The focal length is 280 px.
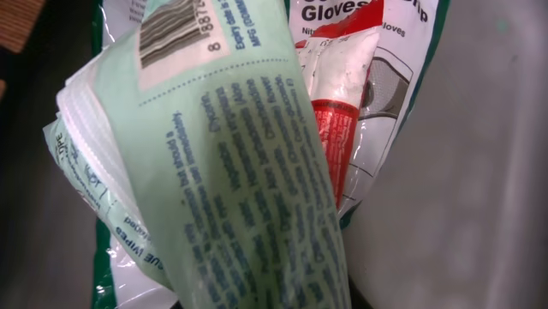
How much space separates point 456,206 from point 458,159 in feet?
0.08

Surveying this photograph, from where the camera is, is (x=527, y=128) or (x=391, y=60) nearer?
(x=391, y=60)

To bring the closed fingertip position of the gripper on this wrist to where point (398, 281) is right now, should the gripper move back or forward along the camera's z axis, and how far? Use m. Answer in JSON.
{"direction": "forward", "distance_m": 0.033}

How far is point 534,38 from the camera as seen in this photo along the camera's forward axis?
5.79 inches

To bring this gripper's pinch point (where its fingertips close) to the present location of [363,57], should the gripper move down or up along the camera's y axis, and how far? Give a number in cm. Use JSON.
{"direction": "up", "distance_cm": 6.6}

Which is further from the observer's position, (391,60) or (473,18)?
(473,18)

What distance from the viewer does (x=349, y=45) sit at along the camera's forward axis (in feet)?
0.31

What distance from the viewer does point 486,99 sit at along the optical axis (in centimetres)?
14.4

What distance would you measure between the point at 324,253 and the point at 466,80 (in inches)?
5.28

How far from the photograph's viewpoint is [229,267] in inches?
2.43

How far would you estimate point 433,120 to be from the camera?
140 mm

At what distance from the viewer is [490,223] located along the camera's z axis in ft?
0.44

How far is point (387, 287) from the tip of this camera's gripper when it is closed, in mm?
67

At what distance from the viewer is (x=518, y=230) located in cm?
13.4

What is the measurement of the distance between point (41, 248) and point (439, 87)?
0.639 ft

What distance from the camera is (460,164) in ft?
0.46

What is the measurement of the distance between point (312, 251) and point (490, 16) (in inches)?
6.51

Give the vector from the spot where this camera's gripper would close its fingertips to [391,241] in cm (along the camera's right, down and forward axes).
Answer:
(5.5, 0.7, 3.4)

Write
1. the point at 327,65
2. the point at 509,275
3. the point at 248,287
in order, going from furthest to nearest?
1. the point at 509,275
2. the point at 327,65
3. the point at 248,287

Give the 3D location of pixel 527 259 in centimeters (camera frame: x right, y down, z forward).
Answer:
(11.9, 4.9, 13.0)

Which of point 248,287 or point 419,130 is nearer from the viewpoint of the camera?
point 248,287

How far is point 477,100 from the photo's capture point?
14.3 centimetres

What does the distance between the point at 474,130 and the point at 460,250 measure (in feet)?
0.20

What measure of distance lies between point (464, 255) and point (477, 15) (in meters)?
0.12

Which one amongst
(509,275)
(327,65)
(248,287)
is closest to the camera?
(248,287)

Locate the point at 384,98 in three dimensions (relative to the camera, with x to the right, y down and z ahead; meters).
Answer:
(0.038, -0.020, 0.095)

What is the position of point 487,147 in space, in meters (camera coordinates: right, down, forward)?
(0.109, -0.004, 0.141)
